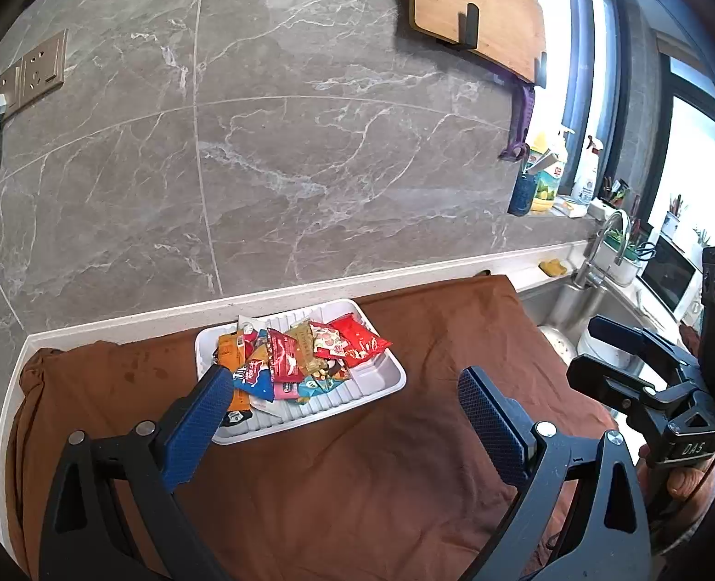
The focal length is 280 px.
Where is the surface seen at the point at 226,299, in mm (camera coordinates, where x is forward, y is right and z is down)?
(433, -214, 14)

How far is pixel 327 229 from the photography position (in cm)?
44.0

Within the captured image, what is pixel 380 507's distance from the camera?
261 mm

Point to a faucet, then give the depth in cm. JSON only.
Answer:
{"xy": [583, 272], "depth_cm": 84.1}

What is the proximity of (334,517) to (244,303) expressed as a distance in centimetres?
34.6

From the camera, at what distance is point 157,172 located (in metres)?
0.275

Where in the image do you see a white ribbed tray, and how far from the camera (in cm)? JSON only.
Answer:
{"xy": [380, 385], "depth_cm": 40.0}

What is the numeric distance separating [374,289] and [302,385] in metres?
0.252

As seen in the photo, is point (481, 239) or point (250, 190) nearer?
point (250, 190)

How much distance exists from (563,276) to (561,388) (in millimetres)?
581

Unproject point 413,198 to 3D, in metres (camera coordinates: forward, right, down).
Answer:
(0.469, 0.097, -0.158)

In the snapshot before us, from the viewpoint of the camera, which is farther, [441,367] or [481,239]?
[481,239]

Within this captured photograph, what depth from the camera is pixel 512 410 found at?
0.071 metres

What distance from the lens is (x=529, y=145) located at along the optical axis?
1.815 feet

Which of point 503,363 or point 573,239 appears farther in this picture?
point 573,239

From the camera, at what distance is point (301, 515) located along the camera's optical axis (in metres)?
0.242

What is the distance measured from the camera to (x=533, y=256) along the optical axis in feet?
2.564

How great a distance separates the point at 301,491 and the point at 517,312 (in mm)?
564

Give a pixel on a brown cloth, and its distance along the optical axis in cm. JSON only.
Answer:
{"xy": [399, 476], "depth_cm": 29.5}

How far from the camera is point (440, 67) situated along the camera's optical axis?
0.330 m
